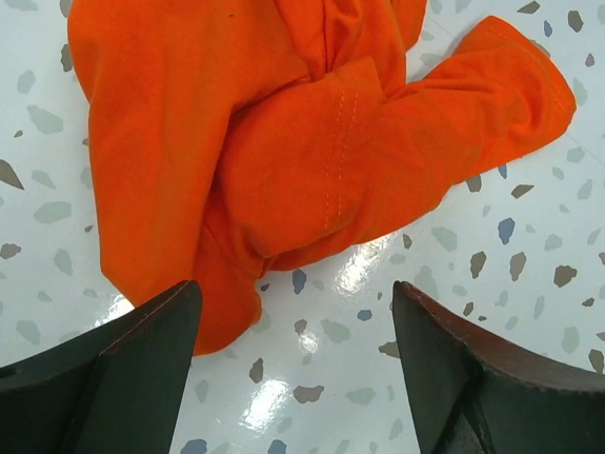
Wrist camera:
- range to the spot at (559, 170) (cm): 28.8
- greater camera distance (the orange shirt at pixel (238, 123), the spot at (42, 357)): orange shirt at pixel (238, 123)
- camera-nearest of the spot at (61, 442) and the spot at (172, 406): spot at (61, 442)
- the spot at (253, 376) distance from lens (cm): 25.9
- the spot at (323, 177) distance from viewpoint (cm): 18.3
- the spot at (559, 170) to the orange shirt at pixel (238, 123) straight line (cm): 24.1
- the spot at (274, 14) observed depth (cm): 18.6
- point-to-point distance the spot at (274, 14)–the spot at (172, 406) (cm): 16.4
